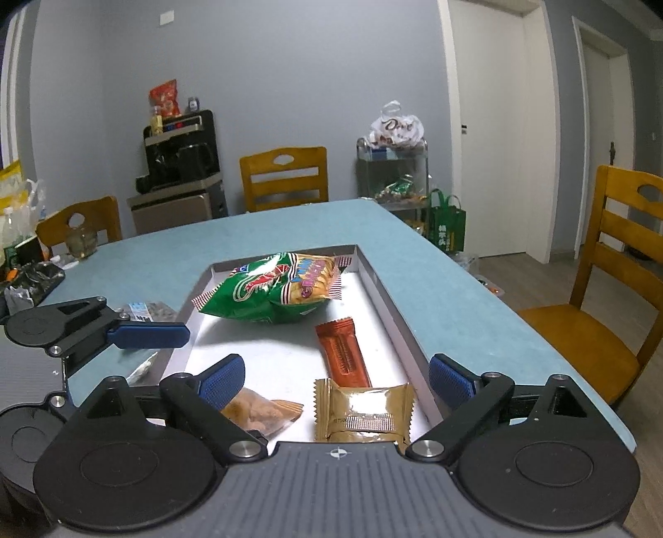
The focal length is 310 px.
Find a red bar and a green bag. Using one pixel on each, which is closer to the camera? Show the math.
Red bar: pixel (343, 355), depth ≈ 22.7 cm
Green bag: pixel (273, 294), depth ≈ 26.5 cm
Comparison: 22.7 < 26.5
Closer to the camera: red bar
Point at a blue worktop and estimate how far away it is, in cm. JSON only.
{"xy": [435, 265], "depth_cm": 39.6}
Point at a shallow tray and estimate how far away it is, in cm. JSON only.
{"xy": [386, 301], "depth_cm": 26.7}
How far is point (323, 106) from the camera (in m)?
1.42
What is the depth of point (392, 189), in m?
1.51
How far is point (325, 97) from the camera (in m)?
1.40
